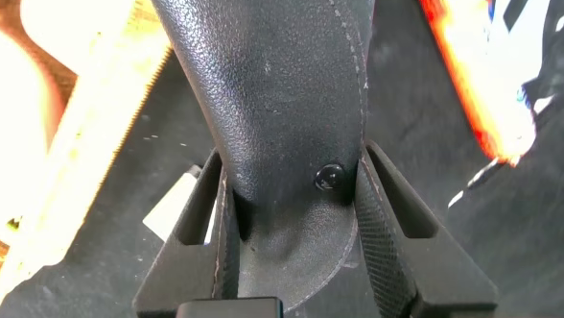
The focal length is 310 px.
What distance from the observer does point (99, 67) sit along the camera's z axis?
0.157m

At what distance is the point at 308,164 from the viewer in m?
0.099

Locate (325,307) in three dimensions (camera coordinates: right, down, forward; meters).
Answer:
(0.036, 0.122, 0.256)

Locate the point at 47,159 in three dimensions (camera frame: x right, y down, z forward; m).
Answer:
(-0.144, 0.001, 0.182)

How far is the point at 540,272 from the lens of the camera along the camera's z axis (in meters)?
0.215

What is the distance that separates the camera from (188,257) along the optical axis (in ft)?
0.245

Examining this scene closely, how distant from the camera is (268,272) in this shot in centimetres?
12.0

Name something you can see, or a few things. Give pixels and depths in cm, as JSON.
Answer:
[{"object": "black pouch", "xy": [283, 92], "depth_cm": 8.4}]

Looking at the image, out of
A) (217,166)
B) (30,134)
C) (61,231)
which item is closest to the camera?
(217,166)

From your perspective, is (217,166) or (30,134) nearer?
(217,166)

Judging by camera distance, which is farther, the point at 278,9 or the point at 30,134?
the point at 30,134

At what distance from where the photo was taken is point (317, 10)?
7.6 centimetres

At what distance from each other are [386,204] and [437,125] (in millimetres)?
137

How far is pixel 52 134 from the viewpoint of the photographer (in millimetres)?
186

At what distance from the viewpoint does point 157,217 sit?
241 millimetres

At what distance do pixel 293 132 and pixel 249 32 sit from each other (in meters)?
0.030

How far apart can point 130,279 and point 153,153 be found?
13.5 centimetres

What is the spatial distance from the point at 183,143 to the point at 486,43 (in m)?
0.200
